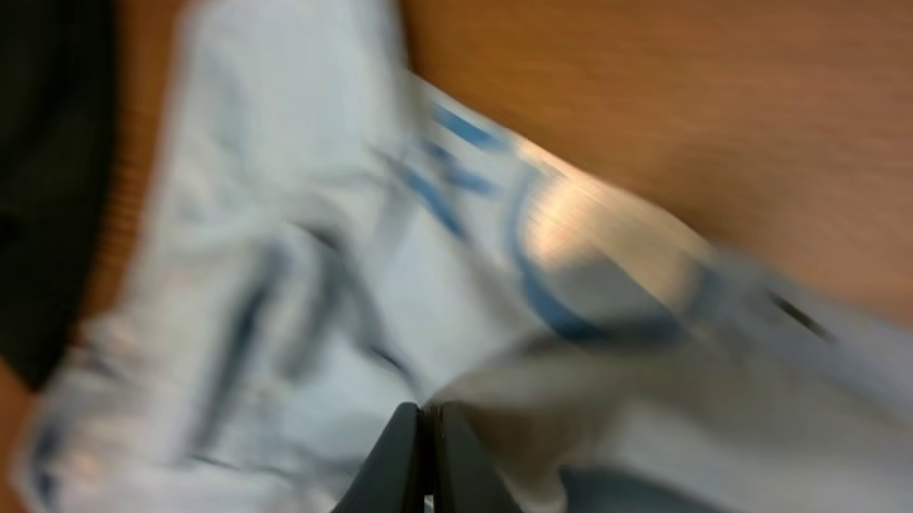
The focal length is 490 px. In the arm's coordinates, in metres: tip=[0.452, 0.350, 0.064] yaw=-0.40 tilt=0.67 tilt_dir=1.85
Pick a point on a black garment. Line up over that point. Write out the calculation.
Black garment: pixel (32, 30)
Where the gripper would land: (514, 381)
Offset right in the image ≈ -0.305 m
Offset up in the image ≈ 0.186 m
Image right, in the arm's axes = (cos(yaw), sin(yaw)) = (cos(-0.40), sin(-0.40)) = (0.921, -0.389)
Image up, in the arm's axes = (-sin(yaw), cos(yaw)) = (0.389, 0.921)
Move = offset right × image right + offset up × image up = -0.305 × (0.921, -0.389) + 0.186 × (0.389, 0.921) = (-0.209, 0.290) m
New position = tip + move = (0.452, 0.350) + (-0.209, 0.290) = (0.243, 0.640) m
Length of the move = √((-0.209)² + 0.290²) = 0.357 m
Lined up to begin with (within 0.02 m)? 0.357 ≥ 0.02, so no
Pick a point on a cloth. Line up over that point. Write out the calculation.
Cloth: pixel (379, 247)
Where the gripper would land: (514, 381)
Offset right in the image ≈ -0.045 m
Offset up in the image ≈ 0.042 m
Image right, in the arm's axes = (cos(yaw), sin(yaw)) = (cos(-0.40), sin(-0.40)) = (0.921, -0.389)
Image up, in the arm's axes = (-sin(yaw), cos(yaw)) = (0.389, 0.921)
Move = offset right × image right + offset up × image up = -0.045 × (0.921, -0.389) + 0.042 × (0.389, 0.921) = (-0.025, 0.056) m
New position = tip + move = (0.452, 0.350) + (-0.025, 0.056) = (0.427, 0.406) m
Length of the move = √((-0.025)² + 0.056²) = 0.061 m
Lined up to begin with (within 0.02 m)? 0.061 ≥ 0.02, so no
